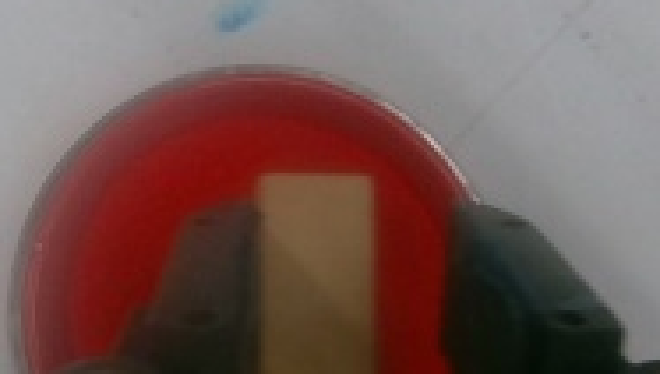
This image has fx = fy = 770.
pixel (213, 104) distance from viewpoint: 12.6 centimeters
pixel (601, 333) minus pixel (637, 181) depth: -7.9 centimeters
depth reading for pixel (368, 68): 14.7 centimeters
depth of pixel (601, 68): 15.5 centimeters
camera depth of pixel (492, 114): 14.9 centimeters
